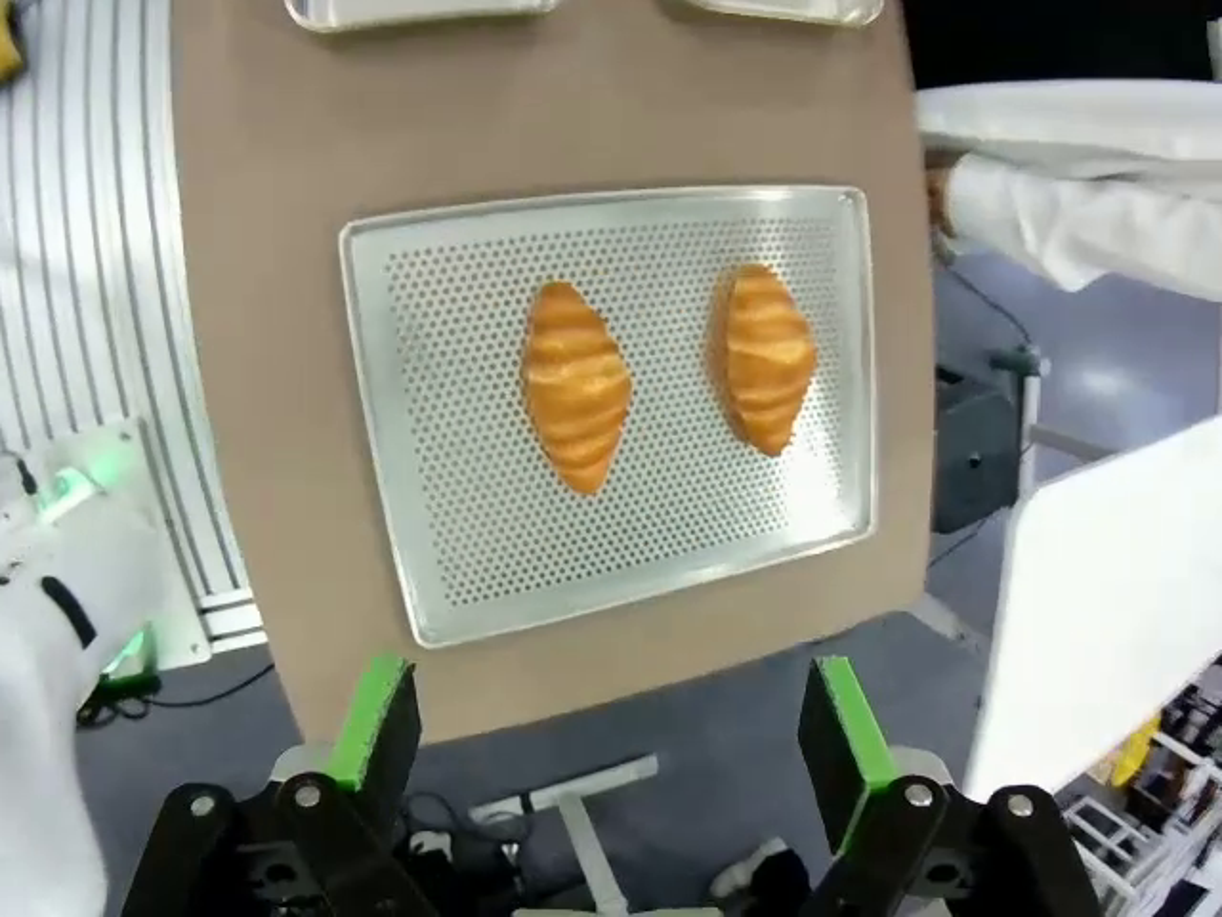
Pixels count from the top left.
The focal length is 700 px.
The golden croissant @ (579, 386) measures 70 mm across.
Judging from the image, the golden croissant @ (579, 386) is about 137 mm long.
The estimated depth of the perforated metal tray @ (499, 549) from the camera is 507 mm.
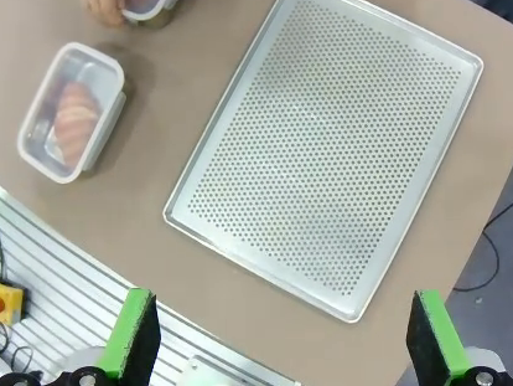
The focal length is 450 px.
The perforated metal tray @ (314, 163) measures 307 mm across.
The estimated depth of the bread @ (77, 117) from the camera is 616 mm.
